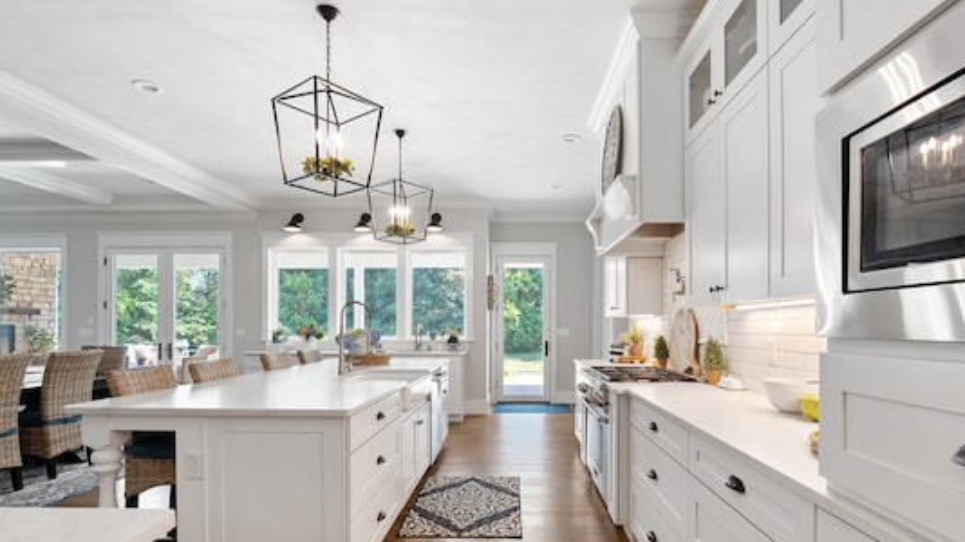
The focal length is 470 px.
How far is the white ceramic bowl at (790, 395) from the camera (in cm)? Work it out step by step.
Edge pixels: (763, 389), (818, 389)
Actual size ≈ 21.1 cm
Size in pixels = 818 - 763 = 55 px
Depth = focal length · actual size / size in pixels = 470 · 21.1 / 55 = 180.3 cm
